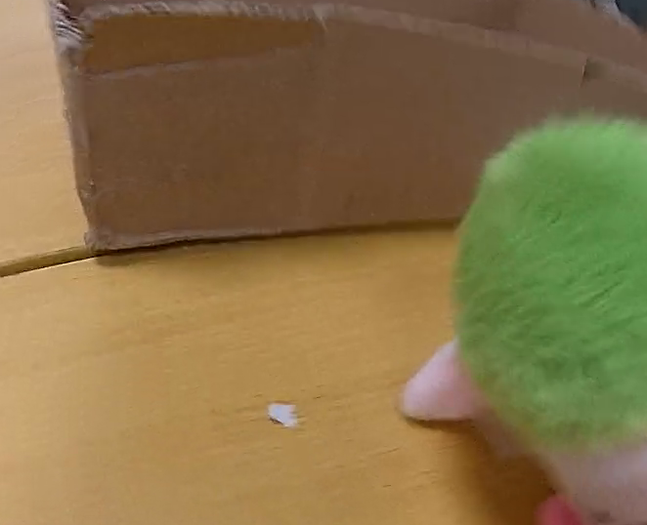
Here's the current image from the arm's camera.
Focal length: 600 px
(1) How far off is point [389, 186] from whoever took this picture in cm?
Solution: 21.5cm from the camera.
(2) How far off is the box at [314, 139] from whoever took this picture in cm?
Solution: 19.0cm from the camera.
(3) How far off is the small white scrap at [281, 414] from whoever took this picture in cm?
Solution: 15.3cm from the camera.
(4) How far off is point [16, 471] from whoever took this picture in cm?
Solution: 12.4cm from the camera.
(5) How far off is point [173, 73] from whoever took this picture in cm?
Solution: 15.8cm from the camera.
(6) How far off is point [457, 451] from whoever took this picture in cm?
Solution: 15.2cm from the camera.
